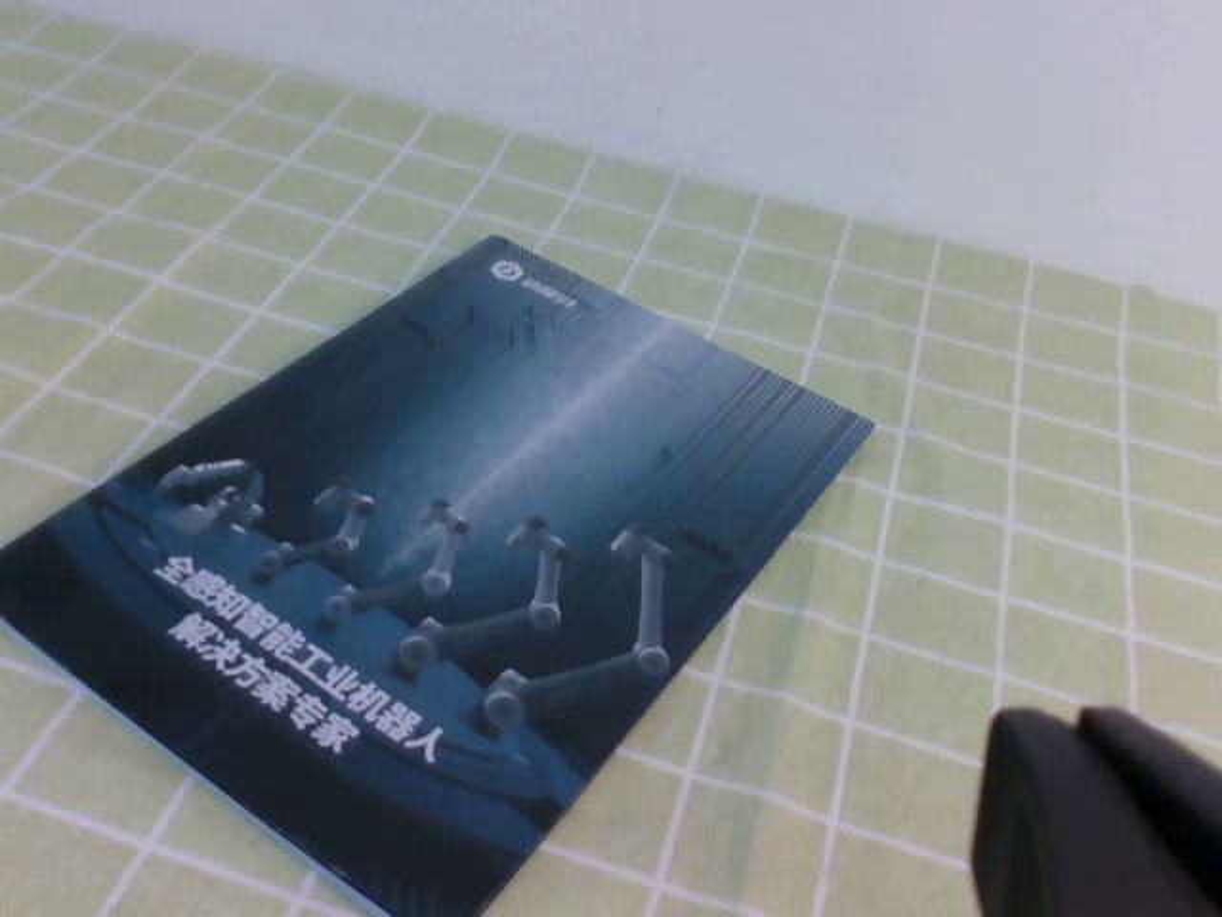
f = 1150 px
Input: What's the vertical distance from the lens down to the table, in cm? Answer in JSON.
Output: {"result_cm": 32.7}
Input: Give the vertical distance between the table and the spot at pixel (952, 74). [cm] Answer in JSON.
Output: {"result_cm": 8.4}
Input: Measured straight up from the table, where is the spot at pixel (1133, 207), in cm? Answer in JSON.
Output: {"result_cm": 4.1}
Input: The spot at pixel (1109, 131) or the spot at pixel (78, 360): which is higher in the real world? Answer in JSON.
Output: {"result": "spot at pixel (1109, 131)"}
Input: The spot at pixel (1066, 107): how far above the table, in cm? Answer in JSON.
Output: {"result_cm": 8.2}
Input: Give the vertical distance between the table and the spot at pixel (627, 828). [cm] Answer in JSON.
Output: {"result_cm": 0.0}
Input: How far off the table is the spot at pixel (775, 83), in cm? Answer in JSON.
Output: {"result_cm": 5.7}
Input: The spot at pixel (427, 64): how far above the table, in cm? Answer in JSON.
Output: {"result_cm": 1.6}
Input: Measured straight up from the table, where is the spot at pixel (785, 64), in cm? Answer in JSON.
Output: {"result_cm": 6.8}
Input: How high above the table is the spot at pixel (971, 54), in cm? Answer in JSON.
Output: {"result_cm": 9.5}
